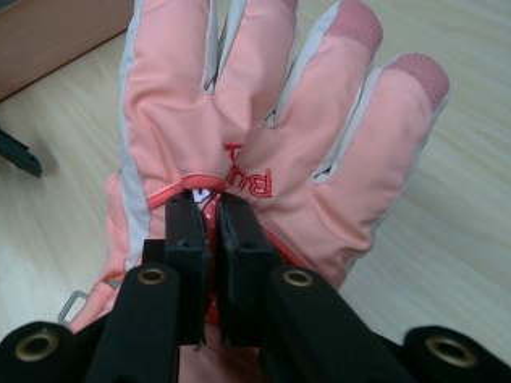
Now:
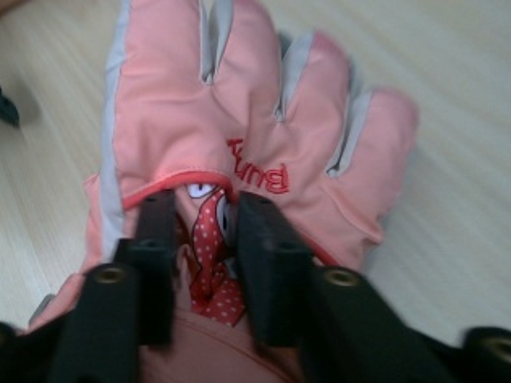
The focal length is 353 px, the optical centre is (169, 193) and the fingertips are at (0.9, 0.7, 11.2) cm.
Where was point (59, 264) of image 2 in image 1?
[78, 283]
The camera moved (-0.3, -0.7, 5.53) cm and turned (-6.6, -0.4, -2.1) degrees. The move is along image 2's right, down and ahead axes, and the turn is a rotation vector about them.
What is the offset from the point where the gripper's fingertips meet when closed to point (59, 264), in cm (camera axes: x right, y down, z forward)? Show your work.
In image 1: (78, 283)
Lens distortion: small
Without the rotation = (78, 283) rotated by (6.6, 0.4, 2.1) degrees = (80, 237)
Parallax in y = 237 - 264 = -27 px
Pixels from centre = 237 - 193 = 44 px
Depth = (focal length * move down - pixels from centre * move ahead) / parallax = (353 * (-0.7) - 44 * 5.53) / (-27) = (-247.1 - 243.32) / (-27) = -490.42 / (-27) = 18.2 cm
Right of the camera = (x - centre x) * depth / focal length = (59 - 169) * 18.2 / 353 = -5.7 cm
Down from the camera = (y - centre y) * depth / focal length = (264 - 193) * 18.2 / 353 = 3.7 cm
From the fingertips = (right, down, depth) - fingertips = (-5.7, 3.7, 18.2) - (0.9, 0.7, 11.2) = (-6.6, 3.0, 7.0) cm
Would the fingertips close on that exact spot? no
